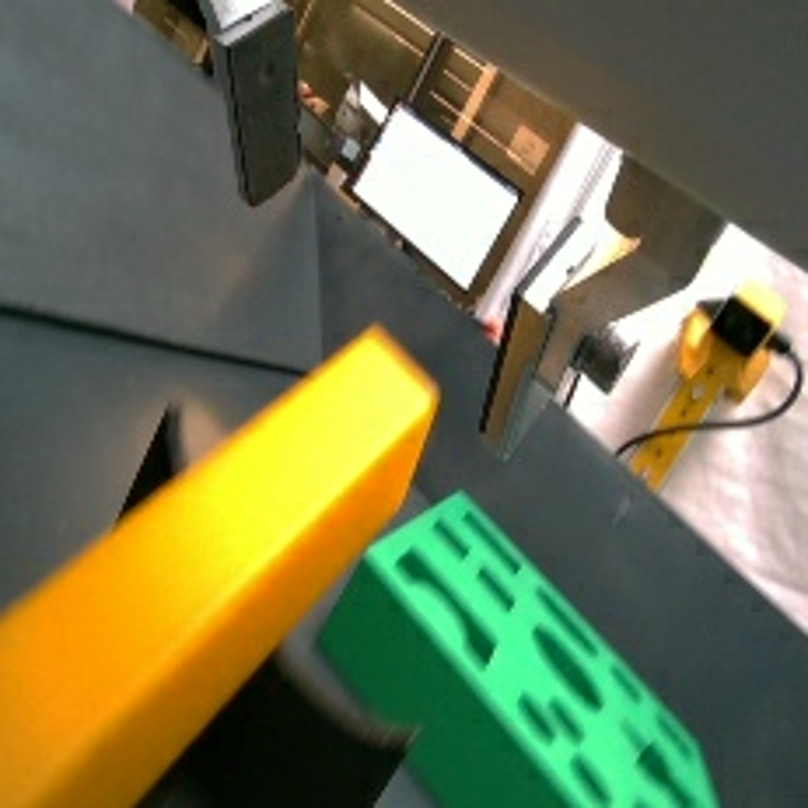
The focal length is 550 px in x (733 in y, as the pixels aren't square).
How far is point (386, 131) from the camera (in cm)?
255.1
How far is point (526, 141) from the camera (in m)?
3.973
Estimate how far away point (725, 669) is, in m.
0.480
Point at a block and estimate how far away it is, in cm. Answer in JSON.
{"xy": [57, 715], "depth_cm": 10.9}
